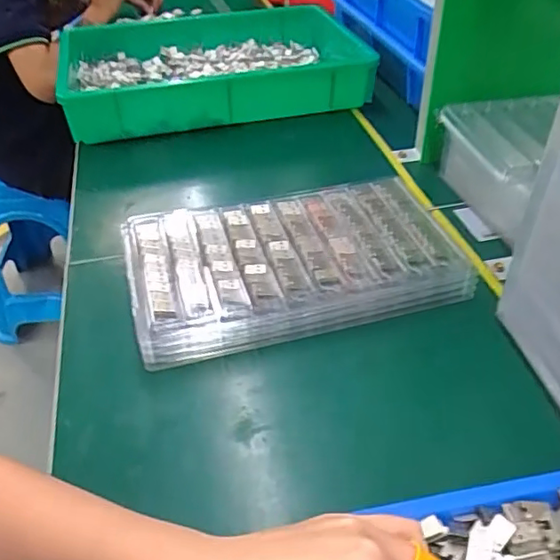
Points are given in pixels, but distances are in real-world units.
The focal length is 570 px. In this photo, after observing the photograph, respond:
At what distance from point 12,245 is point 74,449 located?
1.545 meters

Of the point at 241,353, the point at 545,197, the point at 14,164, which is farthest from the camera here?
the point at 14,164

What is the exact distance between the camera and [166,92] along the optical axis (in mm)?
754

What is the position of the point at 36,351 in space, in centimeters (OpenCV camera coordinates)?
(-66.9, 19.6, 156.7)

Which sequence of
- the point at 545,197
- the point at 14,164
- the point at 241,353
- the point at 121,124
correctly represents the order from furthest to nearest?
1. the point at 14,164
2. the point at 121,124
3. the point at 241,353
4. the point at 545,197

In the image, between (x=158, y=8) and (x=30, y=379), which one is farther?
(x=30, y=379)

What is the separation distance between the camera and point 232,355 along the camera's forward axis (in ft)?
1.569

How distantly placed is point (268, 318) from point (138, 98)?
43.0 centimetres

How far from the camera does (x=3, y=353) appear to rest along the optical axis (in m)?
1.583

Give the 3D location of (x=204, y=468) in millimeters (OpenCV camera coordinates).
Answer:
(-53, 132, 401)

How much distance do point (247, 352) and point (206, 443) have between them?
0.298 ft

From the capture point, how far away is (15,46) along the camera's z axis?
0.943 m

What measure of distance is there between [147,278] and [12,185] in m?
0.940

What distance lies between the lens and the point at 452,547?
329 mm

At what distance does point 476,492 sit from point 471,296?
20.6 cm

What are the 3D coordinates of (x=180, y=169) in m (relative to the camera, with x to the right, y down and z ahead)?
(-0.136, -0.152, 0.787)

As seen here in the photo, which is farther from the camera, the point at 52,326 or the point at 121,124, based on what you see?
the point at 52,326

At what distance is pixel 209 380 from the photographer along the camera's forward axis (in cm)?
46.3

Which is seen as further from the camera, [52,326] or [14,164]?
[52,326]

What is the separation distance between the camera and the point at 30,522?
300 mm

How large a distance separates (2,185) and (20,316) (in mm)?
372

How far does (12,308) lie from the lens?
1.484m

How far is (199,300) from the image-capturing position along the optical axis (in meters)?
0.484
